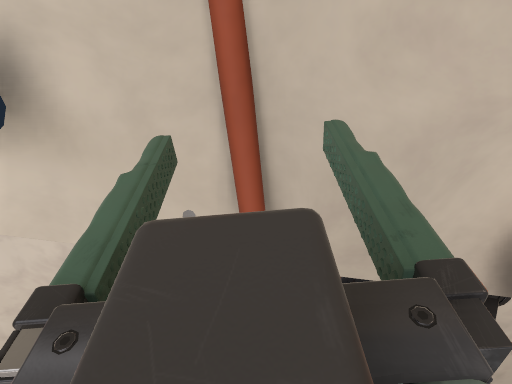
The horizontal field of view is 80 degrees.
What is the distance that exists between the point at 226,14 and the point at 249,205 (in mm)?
142

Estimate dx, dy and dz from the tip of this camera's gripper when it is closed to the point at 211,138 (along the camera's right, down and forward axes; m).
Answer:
(-0.032, -0.016, 0.081)

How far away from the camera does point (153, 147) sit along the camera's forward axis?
0.491 ft

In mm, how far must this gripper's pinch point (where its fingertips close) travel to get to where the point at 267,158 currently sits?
93

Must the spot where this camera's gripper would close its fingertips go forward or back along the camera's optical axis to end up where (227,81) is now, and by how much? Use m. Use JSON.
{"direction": "forward", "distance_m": 0.046}

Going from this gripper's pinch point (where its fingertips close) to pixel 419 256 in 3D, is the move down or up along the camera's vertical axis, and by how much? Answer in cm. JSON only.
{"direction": "down", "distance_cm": 4.4}

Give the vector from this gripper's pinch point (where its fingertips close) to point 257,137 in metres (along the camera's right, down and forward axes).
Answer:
(0.005, -0.016, 0.076)

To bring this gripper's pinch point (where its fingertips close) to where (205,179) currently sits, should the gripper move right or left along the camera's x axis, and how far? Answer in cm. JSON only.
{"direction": "left", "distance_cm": 4.0}

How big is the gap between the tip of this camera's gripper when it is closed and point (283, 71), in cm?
8.3

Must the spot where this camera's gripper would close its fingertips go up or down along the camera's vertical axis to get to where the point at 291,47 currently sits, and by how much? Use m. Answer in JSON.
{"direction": "up", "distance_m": 0.072}

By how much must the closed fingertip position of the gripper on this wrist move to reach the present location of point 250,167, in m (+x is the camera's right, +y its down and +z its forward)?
(0.000, 0.007, 0.079)

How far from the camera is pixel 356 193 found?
0.113m

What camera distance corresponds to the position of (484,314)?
6.7 centimetres

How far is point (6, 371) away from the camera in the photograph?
0.064 meters

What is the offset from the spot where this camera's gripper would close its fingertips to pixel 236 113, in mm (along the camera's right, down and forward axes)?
(-10, -30, 57)

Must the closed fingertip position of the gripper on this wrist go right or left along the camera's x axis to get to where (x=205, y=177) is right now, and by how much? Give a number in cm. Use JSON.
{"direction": "left", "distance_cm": 4.0}

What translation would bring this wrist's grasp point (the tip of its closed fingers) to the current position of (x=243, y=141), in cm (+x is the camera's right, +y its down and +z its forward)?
(-0.5, -1.1, 6.7)

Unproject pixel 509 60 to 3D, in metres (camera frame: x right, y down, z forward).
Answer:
(0.181, -0.094, 0.219)
